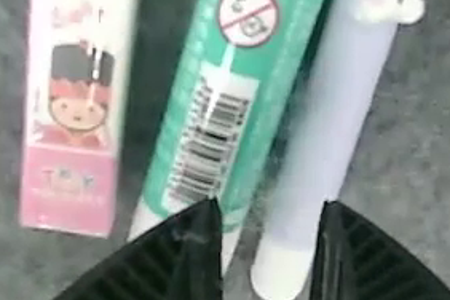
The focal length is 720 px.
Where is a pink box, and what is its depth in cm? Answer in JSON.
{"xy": [82, 56], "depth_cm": 12.0}
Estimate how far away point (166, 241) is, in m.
0.119
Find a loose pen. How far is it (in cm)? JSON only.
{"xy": [374, 0], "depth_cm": 12.3}
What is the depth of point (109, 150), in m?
0.130
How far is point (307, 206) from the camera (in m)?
0.142
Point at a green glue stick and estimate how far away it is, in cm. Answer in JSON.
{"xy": [256, 16], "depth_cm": 11.7}
